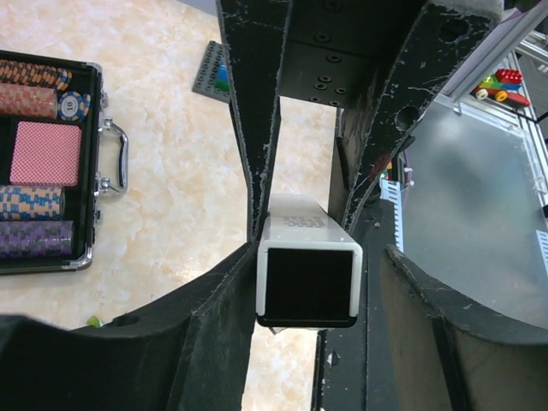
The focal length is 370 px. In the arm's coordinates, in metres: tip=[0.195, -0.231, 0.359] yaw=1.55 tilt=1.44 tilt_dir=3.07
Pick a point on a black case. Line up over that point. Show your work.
Black case: at (93, 186)
Spot straight below the gripper: (215, 371)
Offset right in the picture ≈ -0.175 m
Offset up in the picture ≈ 0.187 m
Picture right, in the arm's axes = (cos(yaw), sin(yaw)) = (cos(1.55), sin(1.55)) = (0.021, 1.000)
Picture up, in the arm's axes = (-sin(yaw), cos(yaw)) = (-1.000, 0.021)
Move = offset right * picture right + offset up * picture up = -0.175 * (0.021, 1.000) + 0.187 * (-1.000, 0.021) = (-0.191, -0.171) m
Goal = tip + move = (0.195, -0.231) + (-0.191, -0.171) = (0.004, -0.402) m
Distance to move = sqrt((-0.191)^2 + (-0.171)^2) = 0.256 m
Lined up before the move (within 0.02 m)? 0.256 >= 0.02, so no
